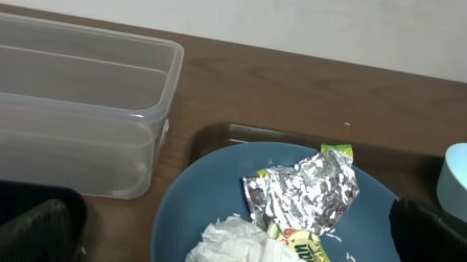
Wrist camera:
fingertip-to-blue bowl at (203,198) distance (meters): 0.185
